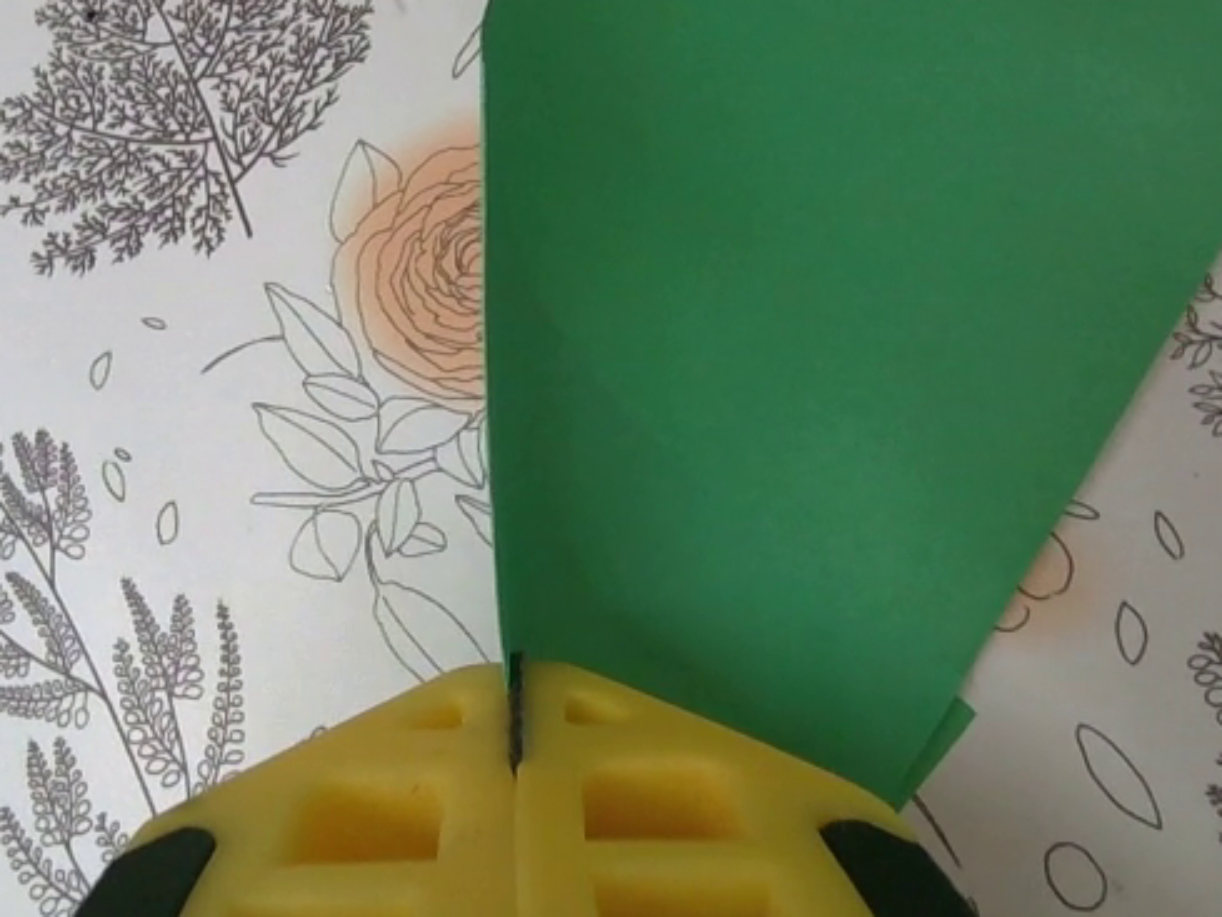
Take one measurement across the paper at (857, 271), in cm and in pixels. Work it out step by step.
True size ≈ 9.3 cm
Endpoints: (484, 71), (1120, 413)
Size in pixels = √((1120 - 484)² + (413 - 71)²) = 722 px
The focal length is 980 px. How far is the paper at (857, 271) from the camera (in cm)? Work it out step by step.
Distance = focal length · true size / size in pixels = 980 · 9.3 / 722 = 12.6 cm
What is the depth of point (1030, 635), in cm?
10.8
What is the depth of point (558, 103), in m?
0.135
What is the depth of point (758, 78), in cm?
13.1
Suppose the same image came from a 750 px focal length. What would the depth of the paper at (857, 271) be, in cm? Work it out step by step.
Distance = focal length · true size / size in pixels = 750 · 9.3 / 722 = 9.7 cm
